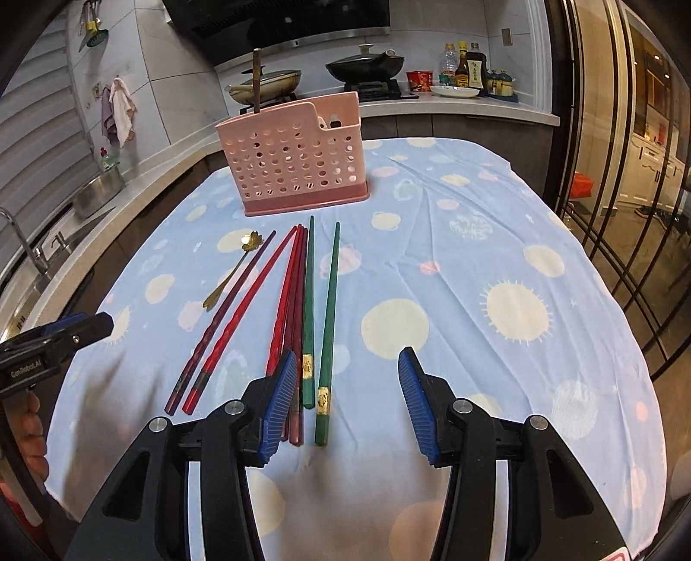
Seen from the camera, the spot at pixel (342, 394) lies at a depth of 16.8 cm.
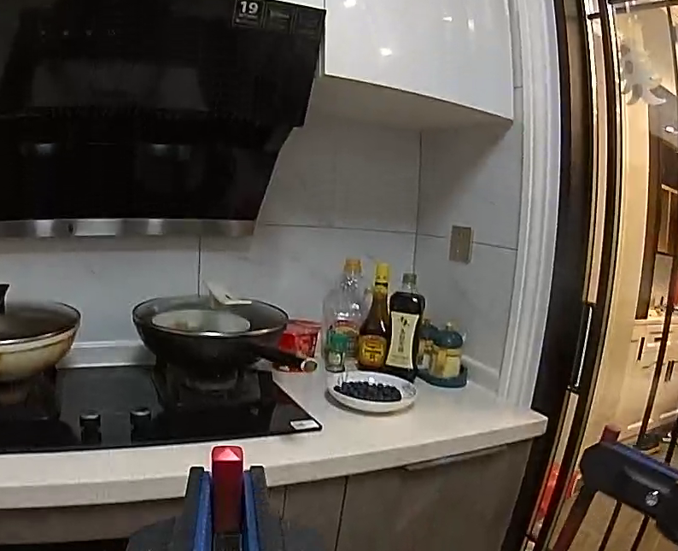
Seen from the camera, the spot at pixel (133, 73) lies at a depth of 83.1 cm.
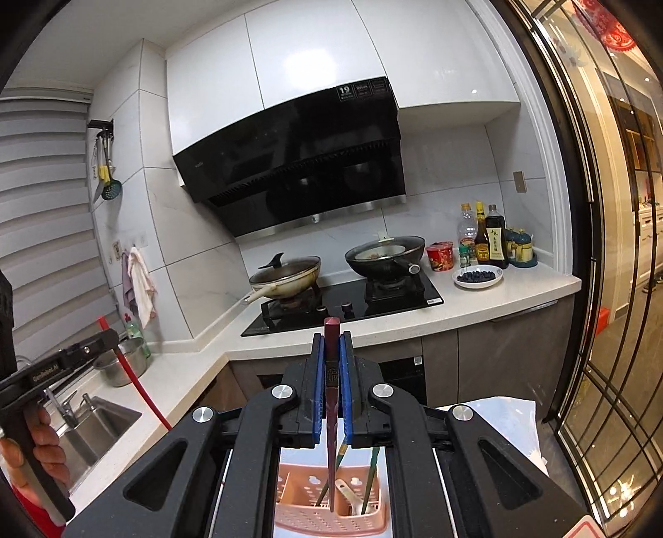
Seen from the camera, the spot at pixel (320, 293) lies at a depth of 119.3 cm.
